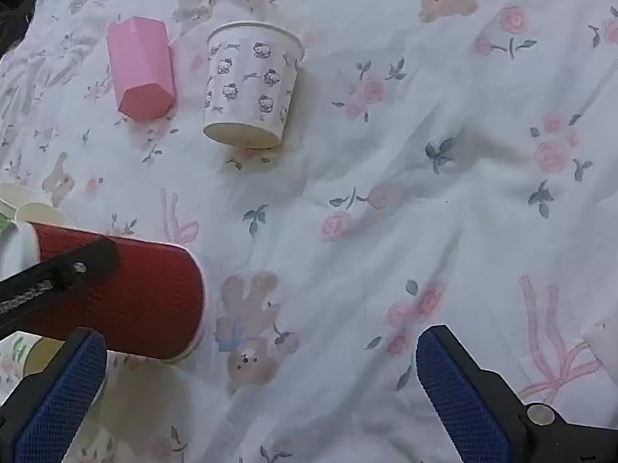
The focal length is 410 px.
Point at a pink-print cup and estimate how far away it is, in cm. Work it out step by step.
Pixel: (256, 59)
Edges: (207, 82), (293, 87)
Apparent span = √((293 − 207)² + (87 − 82)²) = 86 px
True span ≈ 5.7 cm
Depth = focal length × true span ÷ apparent span = 410 × 5.7 ÷ 86 = 27.2 cm
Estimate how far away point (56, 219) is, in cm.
37.0
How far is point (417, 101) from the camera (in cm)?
22.8
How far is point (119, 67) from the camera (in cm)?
35.0
